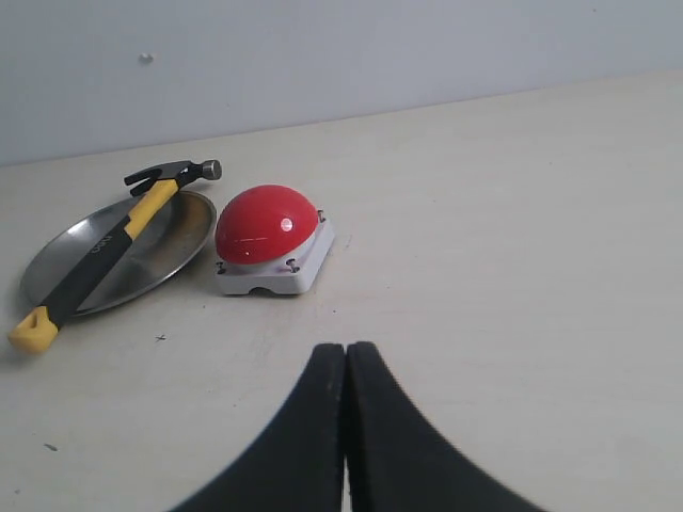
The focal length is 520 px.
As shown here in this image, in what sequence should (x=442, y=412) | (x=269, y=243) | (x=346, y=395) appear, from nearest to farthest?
(x=346, y=395) → (x=442, y=412) → (x=269, y=243)

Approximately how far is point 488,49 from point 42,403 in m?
0.583

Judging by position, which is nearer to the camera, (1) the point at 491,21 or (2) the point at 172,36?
(1) the point at 491,21

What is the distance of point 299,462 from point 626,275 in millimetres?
367

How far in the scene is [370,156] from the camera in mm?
619

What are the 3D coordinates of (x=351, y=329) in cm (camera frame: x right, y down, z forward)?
(0.9, 7.1, 39.8)

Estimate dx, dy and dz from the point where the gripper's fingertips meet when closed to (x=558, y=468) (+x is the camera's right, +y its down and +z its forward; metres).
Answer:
(0.113, 0.089, 0.159)

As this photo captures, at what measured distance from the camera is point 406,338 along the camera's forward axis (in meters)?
0.376

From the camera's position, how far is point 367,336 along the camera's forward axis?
388 mm

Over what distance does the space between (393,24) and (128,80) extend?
39.1cm

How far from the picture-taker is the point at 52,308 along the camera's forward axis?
17.59 inches

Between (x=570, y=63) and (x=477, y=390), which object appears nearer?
(x=477, y=390)

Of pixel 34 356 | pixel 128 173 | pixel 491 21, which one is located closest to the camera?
pixel 34 356

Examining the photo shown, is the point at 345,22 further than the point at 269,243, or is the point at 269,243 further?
the point at 345,22

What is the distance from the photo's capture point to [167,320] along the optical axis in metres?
0.462

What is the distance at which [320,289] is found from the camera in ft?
1.458

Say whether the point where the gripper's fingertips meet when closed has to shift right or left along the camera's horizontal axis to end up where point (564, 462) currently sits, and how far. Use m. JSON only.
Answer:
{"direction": "right", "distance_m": 0.117}

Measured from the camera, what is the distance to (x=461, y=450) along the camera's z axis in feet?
0.985

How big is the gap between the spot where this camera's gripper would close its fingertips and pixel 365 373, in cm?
2.2

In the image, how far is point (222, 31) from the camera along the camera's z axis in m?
0.685

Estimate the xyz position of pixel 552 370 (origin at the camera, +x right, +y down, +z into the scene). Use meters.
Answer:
(0.131, 0.084, 0.327)

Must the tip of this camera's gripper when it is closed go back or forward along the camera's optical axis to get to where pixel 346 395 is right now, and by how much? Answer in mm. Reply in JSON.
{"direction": "back", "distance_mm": 22}

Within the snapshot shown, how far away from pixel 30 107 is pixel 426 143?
63.1 cm

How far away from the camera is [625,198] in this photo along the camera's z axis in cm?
44.2

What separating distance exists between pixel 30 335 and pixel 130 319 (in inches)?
3.09

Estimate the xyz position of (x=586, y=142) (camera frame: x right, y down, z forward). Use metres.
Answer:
(0.246, -0.093, 0.529)

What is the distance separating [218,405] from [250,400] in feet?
0.077
